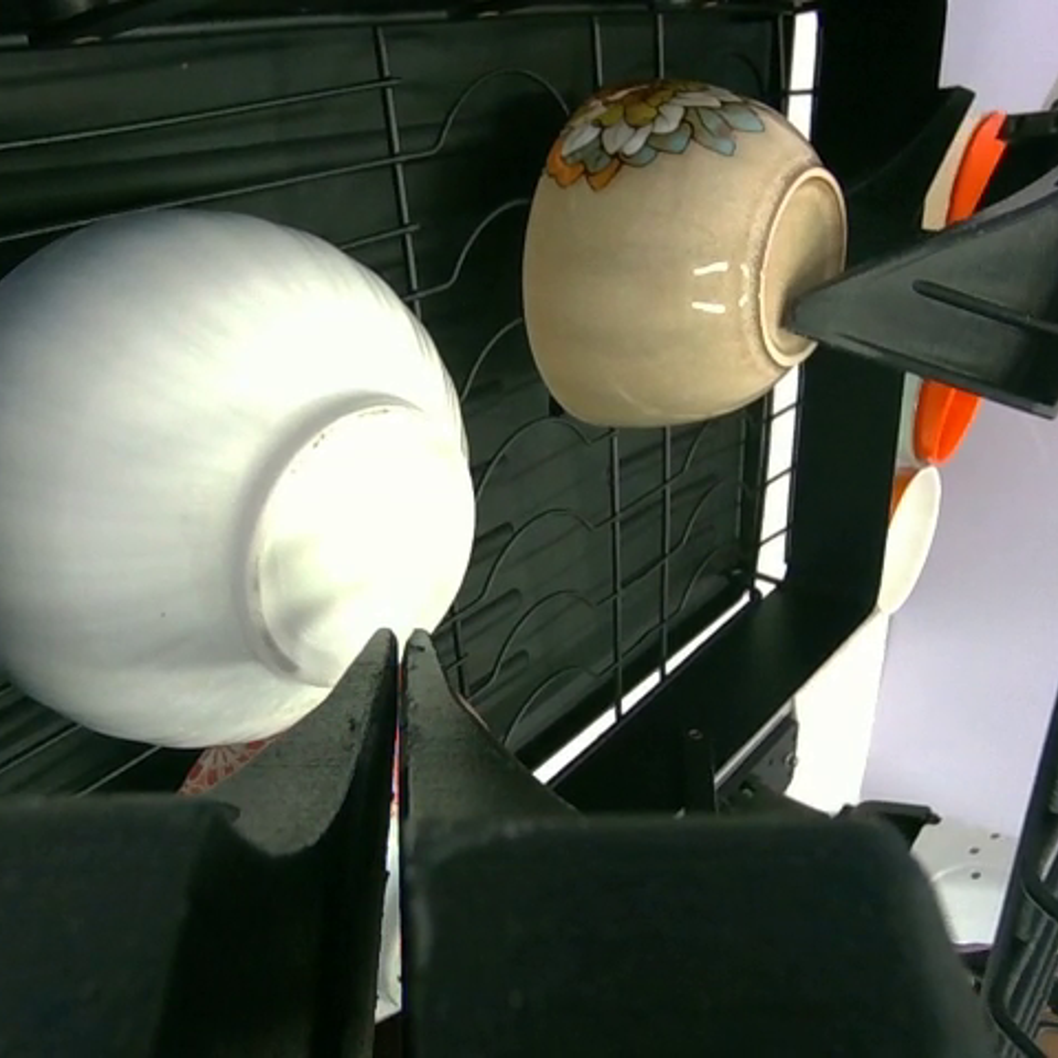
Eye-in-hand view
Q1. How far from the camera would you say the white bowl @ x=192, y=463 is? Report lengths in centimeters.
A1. Around 14.1 cm

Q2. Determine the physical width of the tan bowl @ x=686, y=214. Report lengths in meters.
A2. Around 0.100 m

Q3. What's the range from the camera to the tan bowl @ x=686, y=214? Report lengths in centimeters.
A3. Around 23.7 cm

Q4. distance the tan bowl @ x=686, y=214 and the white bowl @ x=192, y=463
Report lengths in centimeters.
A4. Around 16.4 cm

